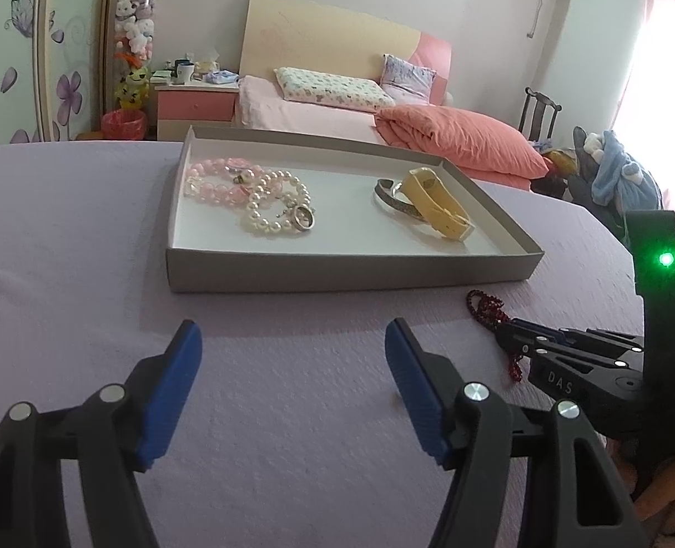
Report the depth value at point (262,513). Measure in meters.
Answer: 0.117 m
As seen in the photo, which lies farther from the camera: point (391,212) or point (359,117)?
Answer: Point (359,117)
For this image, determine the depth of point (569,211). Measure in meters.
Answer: 0.562 m
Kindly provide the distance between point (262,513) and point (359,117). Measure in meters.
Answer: 1.766 m
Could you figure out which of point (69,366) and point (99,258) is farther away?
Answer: Point (99,258)
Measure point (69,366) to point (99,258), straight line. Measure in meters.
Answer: 0.088 m
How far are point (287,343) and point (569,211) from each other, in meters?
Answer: 0.641 m
